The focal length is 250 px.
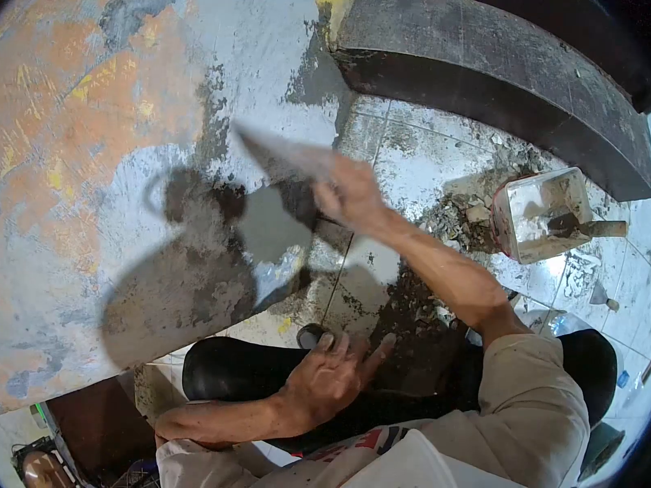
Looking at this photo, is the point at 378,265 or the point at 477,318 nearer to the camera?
the point at 477,318

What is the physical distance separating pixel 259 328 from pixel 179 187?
593 mm

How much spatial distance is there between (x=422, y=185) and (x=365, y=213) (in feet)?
1.068

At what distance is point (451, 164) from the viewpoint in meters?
0.534

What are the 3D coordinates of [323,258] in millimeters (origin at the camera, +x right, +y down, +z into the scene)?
(-6, 37, 650)

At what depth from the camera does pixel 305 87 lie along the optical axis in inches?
15.58

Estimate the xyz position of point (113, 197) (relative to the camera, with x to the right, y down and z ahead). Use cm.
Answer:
(-18.5, -4.3, 16.0)

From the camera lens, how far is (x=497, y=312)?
279 mm

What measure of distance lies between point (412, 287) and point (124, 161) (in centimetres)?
58.2

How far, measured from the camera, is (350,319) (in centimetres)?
63.4

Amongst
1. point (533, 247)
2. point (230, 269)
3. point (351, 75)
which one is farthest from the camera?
point (351, 75)

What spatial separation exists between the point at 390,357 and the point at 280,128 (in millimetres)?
597

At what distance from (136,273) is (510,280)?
2.369ft

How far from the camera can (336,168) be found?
0.284m

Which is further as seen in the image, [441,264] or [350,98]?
[350,98]

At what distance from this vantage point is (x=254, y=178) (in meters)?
0.358

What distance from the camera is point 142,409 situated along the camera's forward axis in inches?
45.73

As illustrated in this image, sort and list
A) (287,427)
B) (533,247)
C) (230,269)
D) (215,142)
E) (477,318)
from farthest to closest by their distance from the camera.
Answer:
1. (533,247)
2. (230,269)
3. (477,318)
4. (215,142)
5. (287,427)

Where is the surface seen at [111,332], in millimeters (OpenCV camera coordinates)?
(-226, 94, 181)

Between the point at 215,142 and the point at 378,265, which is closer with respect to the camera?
the point at 215,142

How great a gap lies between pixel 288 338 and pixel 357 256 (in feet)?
1.047

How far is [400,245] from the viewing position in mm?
340

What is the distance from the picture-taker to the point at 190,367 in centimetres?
29.7
